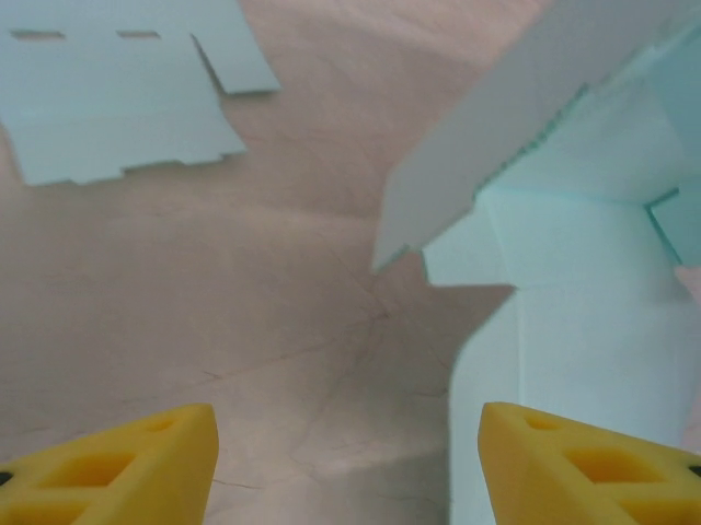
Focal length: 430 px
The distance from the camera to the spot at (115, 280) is 18.4 centimetres.
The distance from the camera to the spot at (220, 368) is 19.2 centimetres.
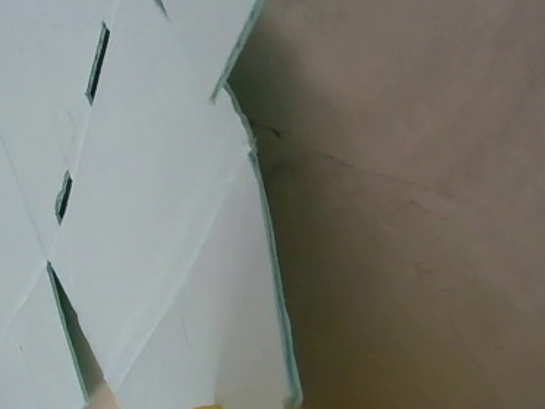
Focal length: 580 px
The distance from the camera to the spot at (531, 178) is 6.6 centimetres.
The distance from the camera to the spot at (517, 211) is 6.8 centimetres.
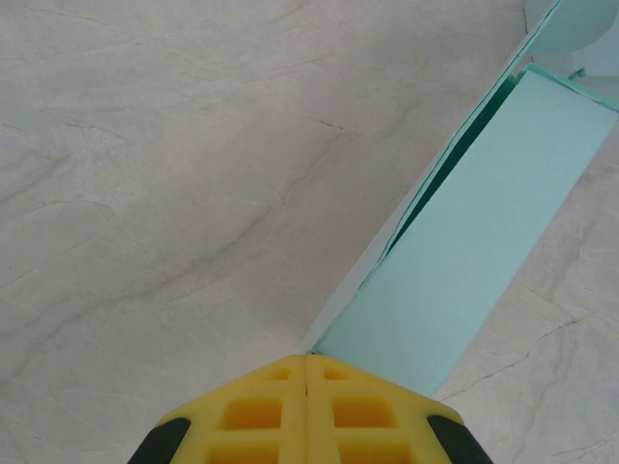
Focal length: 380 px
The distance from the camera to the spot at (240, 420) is 7.2 centimetres.
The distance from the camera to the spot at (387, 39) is 29.6 centimetres.
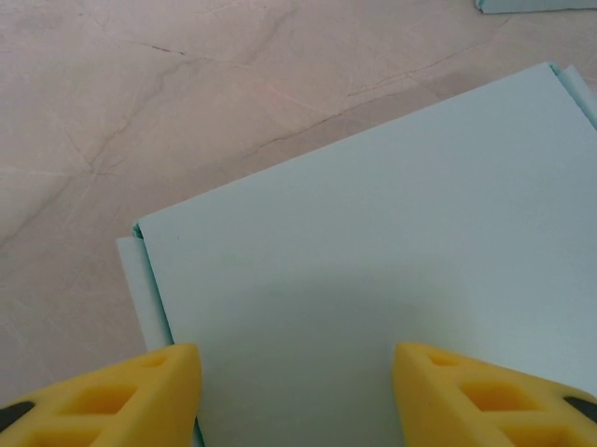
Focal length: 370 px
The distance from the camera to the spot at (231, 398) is 10.2 centimetres.
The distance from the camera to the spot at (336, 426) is 9.8 centimetres.
